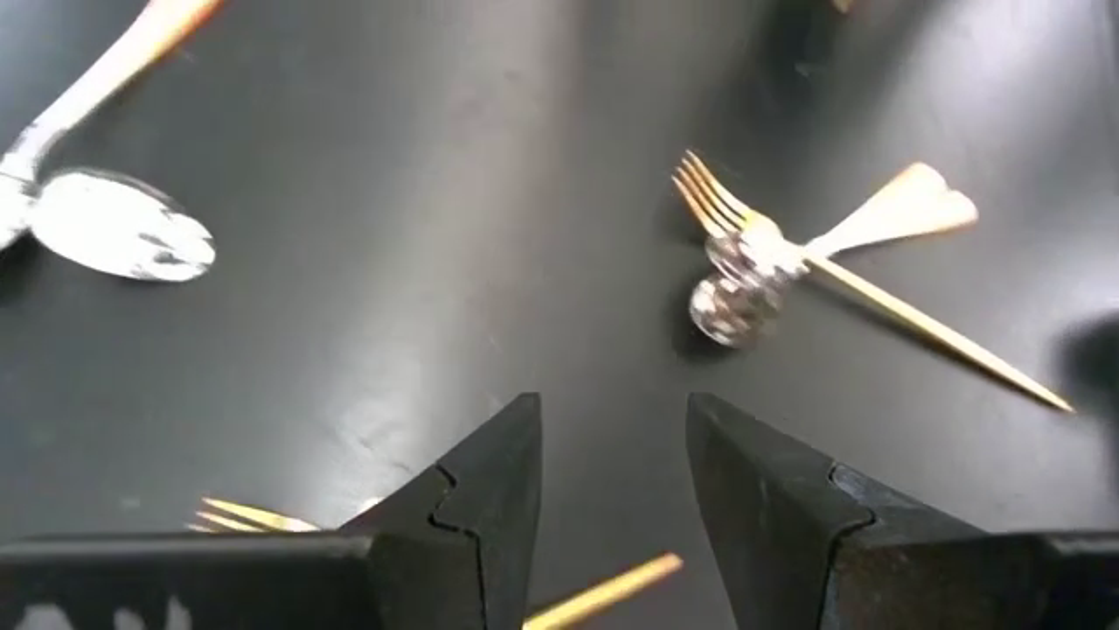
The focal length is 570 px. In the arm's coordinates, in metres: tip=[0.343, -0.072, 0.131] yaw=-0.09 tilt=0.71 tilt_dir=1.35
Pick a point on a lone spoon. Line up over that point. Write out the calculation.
Lone spoon: at (109, 214)
Where the gripper would land: (553, 477)
Gap right in the image ≈ -0.192 m
Gap up in the image ≈ 0.103 m
Image right, in the arm's axes = (cos(yaw), sin(yaw)) = (cos(-0.09), sin(-0.09)) = (0.996, -0.090)
Image up, in the arm's axes = (-sin(yaw), cos(yaw)) = (0.090, 0.996)
Move = gap right × image right + gap up × image up = -0.192 × (0.996, -0.090) + 0.103 × (0.090, 0.996) = (-0.182, 0.120) m
Target = tip + move = (0.343, -0.072) + (-0.182, 0.120) = (0.161, 0.048) m
Distance to move = √((-0.182)² + 0.120²) = 0.218 m
Lined up before moving (within 0.02 m)? 0.218 ≥ 0.02, so no
